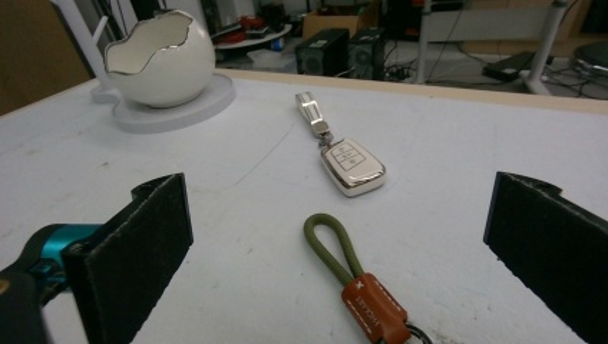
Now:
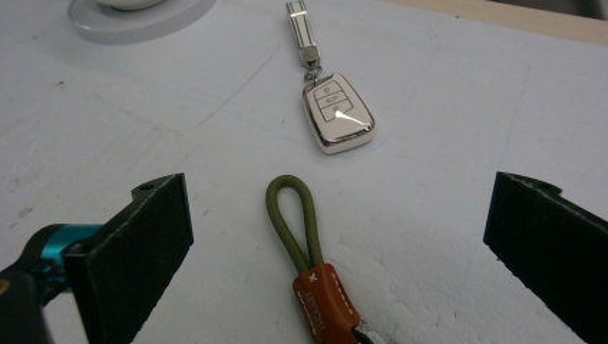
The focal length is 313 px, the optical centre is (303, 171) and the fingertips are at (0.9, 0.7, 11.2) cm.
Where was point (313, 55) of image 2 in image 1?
[324, 128]
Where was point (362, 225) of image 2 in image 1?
[391, 246]
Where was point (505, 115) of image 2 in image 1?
[487, 158]
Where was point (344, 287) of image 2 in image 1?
[388, 291]
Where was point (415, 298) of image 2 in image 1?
[450, 299]
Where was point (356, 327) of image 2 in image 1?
[406, 322]
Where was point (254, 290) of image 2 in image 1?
[305, 307]
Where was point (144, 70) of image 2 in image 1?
[179, 150]
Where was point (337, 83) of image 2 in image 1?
[349, 144]
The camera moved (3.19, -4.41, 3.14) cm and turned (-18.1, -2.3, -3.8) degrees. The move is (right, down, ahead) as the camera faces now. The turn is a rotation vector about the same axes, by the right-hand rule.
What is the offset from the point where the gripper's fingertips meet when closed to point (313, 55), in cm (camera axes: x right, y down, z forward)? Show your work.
Same point in image 1: (324, 128)
Lens distortion: small
With the camera's turn undone = (324, 128) rotated by (18.1, 2.3, 3.8) degrees = (346, 21)
Shift in y = 21 - 55 = -34 px
Pixels from centre = 21 - 171 = -150 px
Depth = (focal length · move down - pixels from centre · move ahead) / shift = (313 · (-4.41) - (-150) · 3.14) / (-34) = (-1380.33 - (-471)) / (-34) = -909.33 / (-34) = 26.7 cm
Right of the camera = (x - centre x) · depth / focal length = (313 - 303) · 26.7 / 313 = 0.9 cm
Down from the camera = (y - centre y) · depth / focal length = (55 - 171) · 26.7 / 313 = -9.9 cm
From the fingertips = (right, down, depth) - fingertips = (0.9, -9.9, 26.7) - (0.9, 0.7, 11.2) = (0.0, -10.6, 15.5) cm
Between the fingers? no
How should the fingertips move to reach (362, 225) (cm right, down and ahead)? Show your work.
Same point in image 1: (391, 246)
Lens distortion: small
With the camera's turn undone = (391, 246) rotated by (18.1, 2.3, 3.8) degrees = (400, 152)
Shift in y = 152 - 225 = -73 px
Pixels from centre = 152 - 171 = -19 px
Depth = (focal length · move down - pixels from centre · move ahead) / shift = (313 · (-4.41) - (-19) · 3.14) / (-73) = (-1380.33 - (-59.66)) / (-73) = -1320.67 / (-73) = 18.1 cm
Right of the camera = (x - centre x) · depth / focal length = (362 - 303) · 18.1 / 313 = 3.4 cm
Down from the camera = (y - centre y) · depth / focal length = (225 - 171) · 18.1 / 313 = 3.1 cm
From the fingertips = (right, down, depth) - fingertips = (3.4, 3.1, 18.1) - (0.9, 0.7, 11.2) = (2.5, 2.4, 6.9) cm
Between the fingers? no
